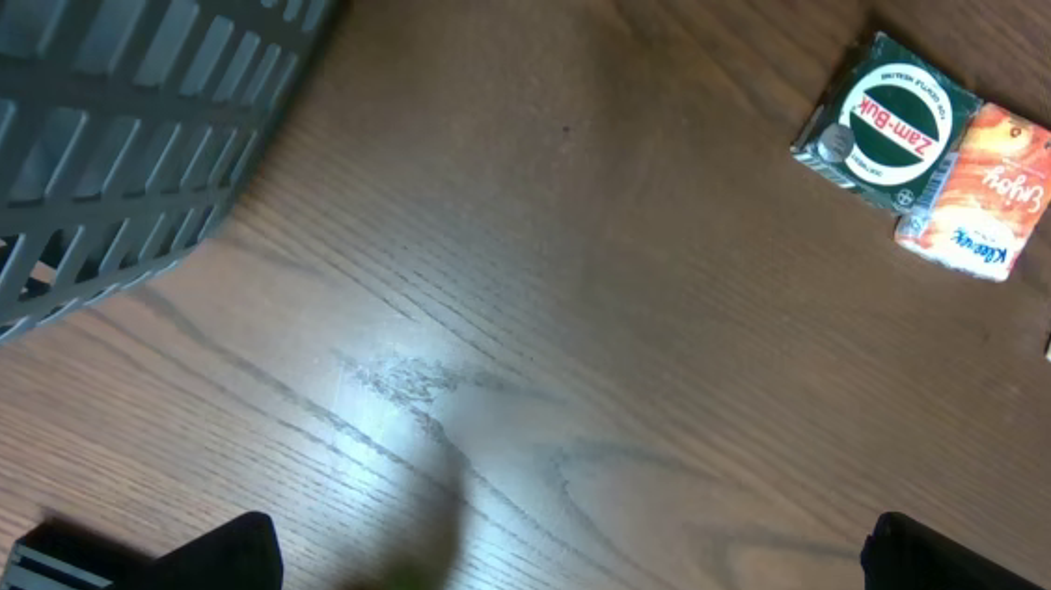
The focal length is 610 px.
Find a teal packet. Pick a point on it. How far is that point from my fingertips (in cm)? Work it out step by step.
Where the fingertips would meet: pixel (561, 550), depth ≈ 9.5 cm
Teal packet: pixel (880, 138), depth ≈ 28.8 cm
Forward = object depth − fingertip depth = 28.8 − 9.5 = 19.3 cm
Right of the fingertips ≈ 15.1 cm
Down from the fingertips ≈ -12.9 cm
Total distance = √(forward² + right² + down²) = √(19.3² + 15.1² + (-12.9)²) = 27.7 cm
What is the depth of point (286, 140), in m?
0.30
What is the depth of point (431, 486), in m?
0.35
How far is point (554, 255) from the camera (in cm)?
32.1
